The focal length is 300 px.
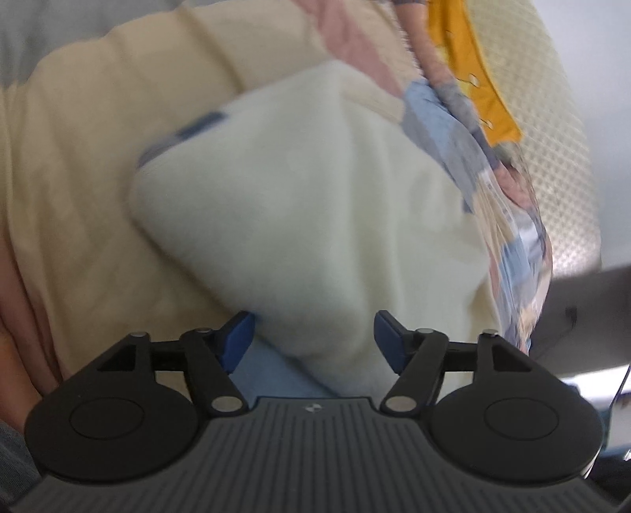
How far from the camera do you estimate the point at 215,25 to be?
199 millimetres

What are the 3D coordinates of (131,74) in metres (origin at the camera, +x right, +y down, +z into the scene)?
(-0.123, -0.116, 0.144)

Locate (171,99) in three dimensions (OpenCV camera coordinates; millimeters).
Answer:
(-98, -101, 165)

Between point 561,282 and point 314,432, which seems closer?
point 314,432

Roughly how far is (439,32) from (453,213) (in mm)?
761

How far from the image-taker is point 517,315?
83.6 cm

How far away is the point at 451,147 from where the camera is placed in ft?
2.000

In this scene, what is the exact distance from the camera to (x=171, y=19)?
16.7cm

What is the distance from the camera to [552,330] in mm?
1386

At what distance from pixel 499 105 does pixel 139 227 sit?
3.752 ft

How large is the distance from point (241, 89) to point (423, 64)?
601 millimetres

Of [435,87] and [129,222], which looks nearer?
[129,222]

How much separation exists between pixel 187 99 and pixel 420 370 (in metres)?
0.208

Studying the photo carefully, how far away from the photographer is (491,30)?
72.5cm

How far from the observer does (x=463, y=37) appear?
0.712 metres

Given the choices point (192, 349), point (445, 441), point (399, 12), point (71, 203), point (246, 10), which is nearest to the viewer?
point (445, 441)

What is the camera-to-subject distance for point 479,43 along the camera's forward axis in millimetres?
781

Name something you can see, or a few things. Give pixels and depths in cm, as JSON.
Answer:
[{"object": "dark blue trim strip", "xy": [184, 131], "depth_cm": 16.9}, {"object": "pale yellow quilted bedspread", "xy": [78, 177], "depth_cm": 11.9}]
